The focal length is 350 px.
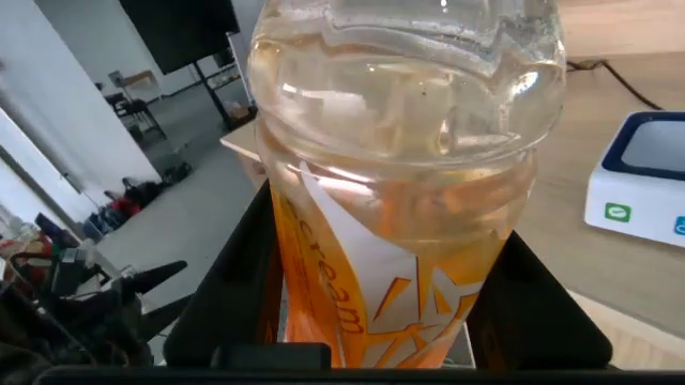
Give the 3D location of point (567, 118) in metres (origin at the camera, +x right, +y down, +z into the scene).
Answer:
(0.313, -0.102, 0.485)

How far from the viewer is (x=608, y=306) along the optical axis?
10.80 inches

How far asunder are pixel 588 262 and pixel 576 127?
230 mm

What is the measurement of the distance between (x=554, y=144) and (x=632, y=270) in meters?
0.205

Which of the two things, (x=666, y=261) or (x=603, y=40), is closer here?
(x=666, y=261)

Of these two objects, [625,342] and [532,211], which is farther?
[532,211]

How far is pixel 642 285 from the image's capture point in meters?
0.276

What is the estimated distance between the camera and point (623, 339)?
0.271 meters

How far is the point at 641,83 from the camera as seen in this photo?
0.486m

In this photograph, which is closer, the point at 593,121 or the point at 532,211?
the point at 532,211

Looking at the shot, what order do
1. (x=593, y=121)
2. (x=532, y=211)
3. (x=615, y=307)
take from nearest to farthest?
(x=615, y=307) < (x=532, y=211) < (x=593, y=121)

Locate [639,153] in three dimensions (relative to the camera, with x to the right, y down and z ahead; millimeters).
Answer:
(253, -33, 299)

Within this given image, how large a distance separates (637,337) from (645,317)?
0.016 meters

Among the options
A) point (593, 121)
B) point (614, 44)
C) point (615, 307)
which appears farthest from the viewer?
point (614, 44)

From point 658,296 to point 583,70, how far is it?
1.463 ft

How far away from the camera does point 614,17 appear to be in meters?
0.587

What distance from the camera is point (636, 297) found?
27.1 centimetres

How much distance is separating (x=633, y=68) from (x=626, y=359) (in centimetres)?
44.7

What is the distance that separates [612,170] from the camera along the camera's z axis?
11.68 inches

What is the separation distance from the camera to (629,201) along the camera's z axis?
29.0 cm

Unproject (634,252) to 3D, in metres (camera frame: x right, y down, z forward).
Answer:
(0.248, 0.052, 0.298)

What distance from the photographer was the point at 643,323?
0.256m

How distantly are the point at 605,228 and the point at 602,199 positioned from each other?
0.030 metres
